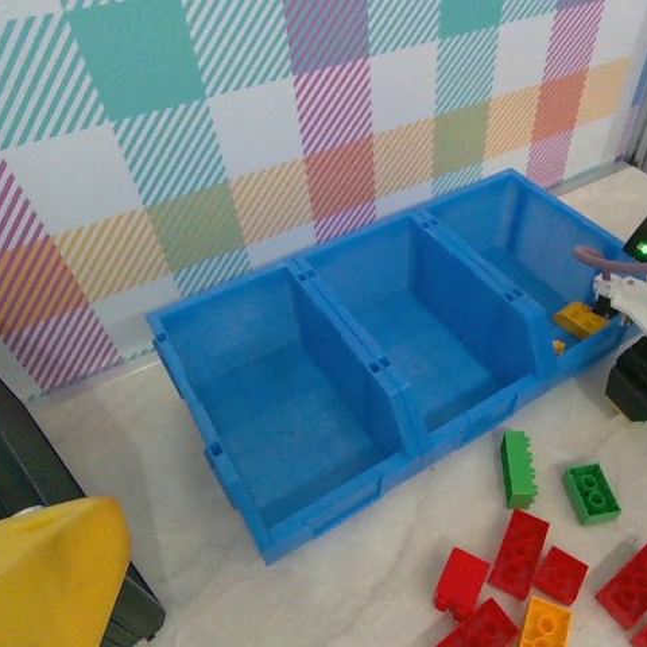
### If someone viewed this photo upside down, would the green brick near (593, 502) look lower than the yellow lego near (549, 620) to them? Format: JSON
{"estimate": "yes"}

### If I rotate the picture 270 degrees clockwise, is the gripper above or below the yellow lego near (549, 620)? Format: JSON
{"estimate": "below"}

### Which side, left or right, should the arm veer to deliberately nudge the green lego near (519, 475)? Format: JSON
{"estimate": "right"}

